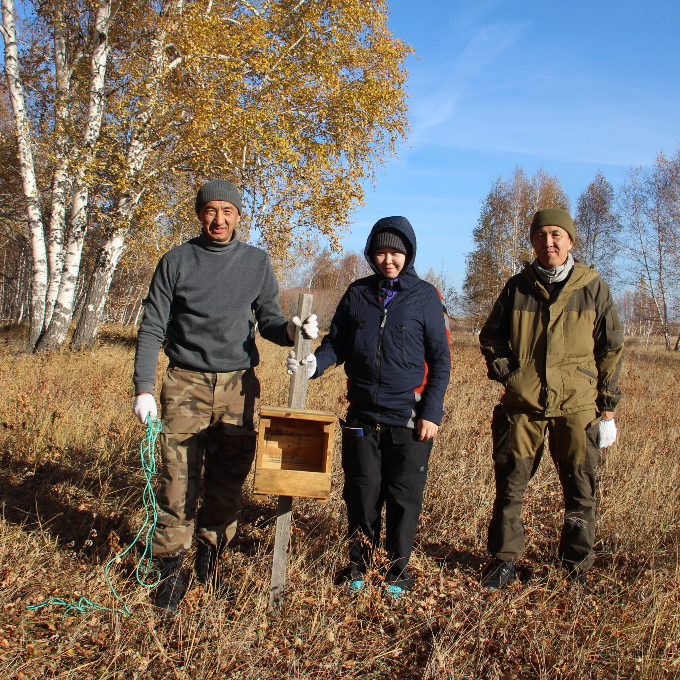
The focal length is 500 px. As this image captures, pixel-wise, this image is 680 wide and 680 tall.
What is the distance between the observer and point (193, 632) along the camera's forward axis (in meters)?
2.31

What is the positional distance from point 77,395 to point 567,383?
5058 millimetres

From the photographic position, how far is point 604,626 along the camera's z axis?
2.46 m

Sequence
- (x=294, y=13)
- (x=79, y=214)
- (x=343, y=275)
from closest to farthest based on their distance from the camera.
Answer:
(x=79, y=214) → (x=294, y=13) → (x=343, y=275)

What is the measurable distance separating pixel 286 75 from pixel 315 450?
11.4m

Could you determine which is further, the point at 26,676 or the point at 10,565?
the point at 10,565

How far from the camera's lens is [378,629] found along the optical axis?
8.19 feet

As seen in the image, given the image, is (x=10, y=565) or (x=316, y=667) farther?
(x=10, y=565)

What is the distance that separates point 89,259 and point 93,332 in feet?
28.7

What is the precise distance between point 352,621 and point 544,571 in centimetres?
134

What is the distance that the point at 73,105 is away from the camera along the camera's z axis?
31.3ft

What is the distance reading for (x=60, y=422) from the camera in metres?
4.66

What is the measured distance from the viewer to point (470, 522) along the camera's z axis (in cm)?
369

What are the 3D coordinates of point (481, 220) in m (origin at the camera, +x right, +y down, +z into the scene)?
(7.80, -6.59, 27.70)

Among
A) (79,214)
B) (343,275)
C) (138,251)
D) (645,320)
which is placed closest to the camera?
(79,214)

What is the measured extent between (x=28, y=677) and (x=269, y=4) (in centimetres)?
1339

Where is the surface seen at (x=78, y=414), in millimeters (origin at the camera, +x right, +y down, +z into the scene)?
(-2560, 725, 4898)

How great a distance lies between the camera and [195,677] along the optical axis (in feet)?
6.90

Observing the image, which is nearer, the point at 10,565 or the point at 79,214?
the point at 10,565

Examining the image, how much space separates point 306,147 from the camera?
12.4 m

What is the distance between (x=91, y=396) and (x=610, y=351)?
5.06 metres

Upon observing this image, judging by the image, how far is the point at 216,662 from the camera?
2.16m

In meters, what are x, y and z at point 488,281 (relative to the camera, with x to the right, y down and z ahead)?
(7.79, -3.08, 26.31)
